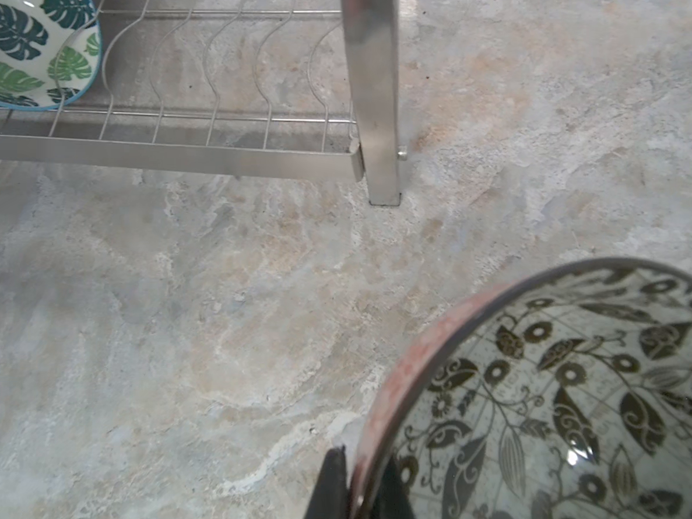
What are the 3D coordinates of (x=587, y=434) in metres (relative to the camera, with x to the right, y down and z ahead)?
(0.079, 0.054, 0.127)

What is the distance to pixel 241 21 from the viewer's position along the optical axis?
329 millimetres

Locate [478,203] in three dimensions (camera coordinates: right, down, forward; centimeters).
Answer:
(8.9, -3.5, 25.8)

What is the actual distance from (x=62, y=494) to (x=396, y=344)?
219 mm

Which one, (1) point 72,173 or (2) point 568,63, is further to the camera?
(1) point 72,173

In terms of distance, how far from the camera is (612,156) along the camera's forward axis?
253 millimetres

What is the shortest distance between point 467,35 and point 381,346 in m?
0.230

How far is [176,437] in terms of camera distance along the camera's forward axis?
24.7 cm

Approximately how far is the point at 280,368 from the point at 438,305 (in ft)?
0.345

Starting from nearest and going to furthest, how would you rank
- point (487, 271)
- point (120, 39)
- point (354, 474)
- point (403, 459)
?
point (354, 474) → point (403, 459) → point (487, 271) → point (120, 39)

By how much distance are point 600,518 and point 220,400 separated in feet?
0.663

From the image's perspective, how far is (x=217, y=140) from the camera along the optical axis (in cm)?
30.1

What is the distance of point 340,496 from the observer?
0.244 ft

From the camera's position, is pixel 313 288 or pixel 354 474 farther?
pixel 313 288

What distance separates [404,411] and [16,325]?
0.319 meters

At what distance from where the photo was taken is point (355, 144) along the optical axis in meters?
0.213

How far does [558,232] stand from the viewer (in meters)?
0.245

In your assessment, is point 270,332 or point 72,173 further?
point 72,173

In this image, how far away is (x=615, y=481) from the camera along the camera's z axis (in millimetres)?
125

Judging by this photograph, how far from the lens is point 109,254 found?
28.8 cm

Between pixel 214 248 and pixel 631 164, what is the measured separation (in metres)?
0.286

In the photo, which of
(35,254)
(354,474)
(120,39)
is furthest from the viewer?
(120,39)

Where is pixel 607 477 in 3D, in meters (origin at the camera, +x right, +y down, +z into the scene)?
(0.085, 0.066, 0.125)
